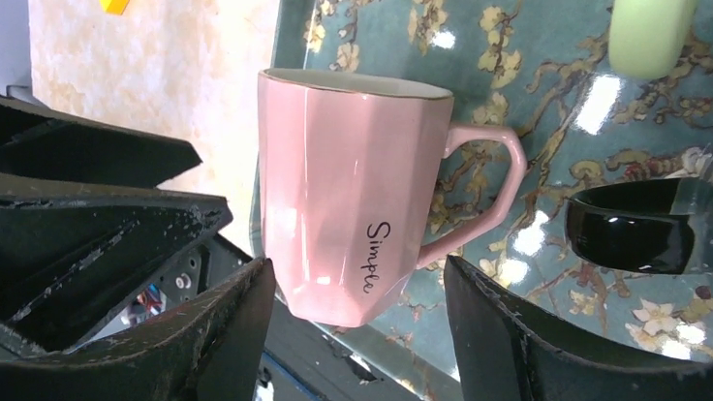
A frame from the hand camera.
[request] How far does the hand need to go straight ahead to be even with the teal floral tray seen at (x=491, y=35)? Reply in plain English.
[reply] Estimated 101 mm.
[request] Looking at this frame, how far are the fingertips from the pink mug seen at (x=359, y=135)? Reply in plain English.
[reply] 47 mm.
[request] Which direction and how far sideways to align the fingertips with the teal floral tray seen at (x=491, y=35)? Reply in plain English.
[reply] 59 mm to the right, more or less.
